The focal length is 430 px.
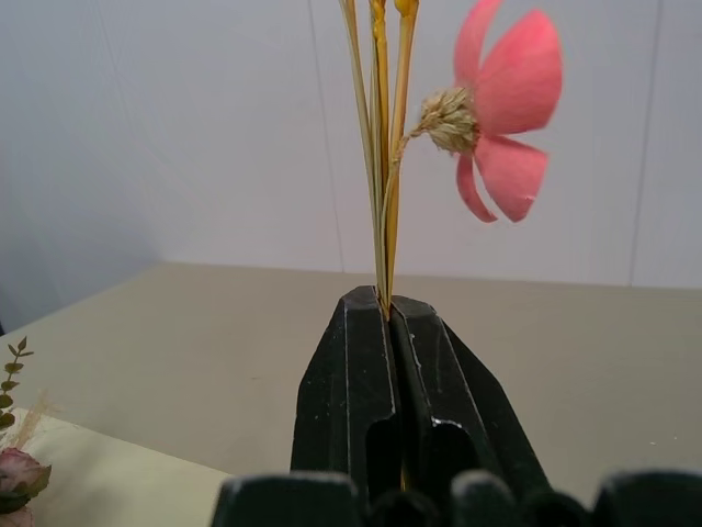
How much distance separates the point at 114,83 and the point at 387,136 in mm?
838

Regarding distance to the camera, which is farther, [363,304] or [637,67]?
[637,67]

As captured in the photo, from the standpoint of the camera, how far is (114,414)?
433mm

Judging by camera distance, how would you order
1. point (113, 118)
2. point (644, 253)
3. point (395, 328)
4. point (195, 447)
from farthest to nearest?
point (113, 118) > point (644, 253) > point (195, 447) > point (395, 328)

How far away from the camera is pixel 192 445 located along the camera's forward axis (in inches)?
14.87

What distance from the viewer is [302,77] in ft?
1.966

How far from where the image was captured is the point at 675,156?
455 mm

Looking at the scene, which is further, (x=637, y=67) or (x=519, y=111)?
(x=637, y=67)

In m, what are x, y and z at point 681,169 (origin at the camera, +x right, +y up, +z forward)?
(0.359, 0.100, 0.458)

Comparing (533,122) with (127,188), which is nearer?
(533,122)

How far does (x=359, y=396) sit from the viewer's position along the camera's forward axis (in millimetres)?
61

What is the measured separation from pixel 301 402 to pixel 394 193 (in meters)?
0.044

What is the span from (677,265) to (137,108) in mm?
837

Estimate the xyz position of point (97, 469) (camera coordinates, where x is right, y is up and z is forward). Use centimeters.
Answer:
(-20.9, -17.3, 36.2)

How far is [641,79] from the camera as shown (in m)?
0.440

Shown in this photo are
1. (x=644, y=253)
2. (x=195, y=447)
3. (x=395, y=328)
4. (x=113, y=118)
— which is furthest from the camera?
(x=113, y=118)

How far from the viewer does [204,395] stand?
17.57 inches

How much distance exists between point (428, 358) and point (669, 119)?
521 mm

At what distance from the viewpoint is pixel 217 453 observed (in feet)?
1.192

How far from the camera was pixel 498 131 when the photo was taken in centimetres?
8.7

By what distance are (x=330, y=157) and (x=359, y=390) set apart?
0.590m

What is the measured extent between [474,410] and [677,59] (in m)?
0.525

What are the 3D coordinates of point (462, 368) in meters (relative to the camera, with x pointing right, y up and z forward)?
(0.018, -0.016, 0.068)
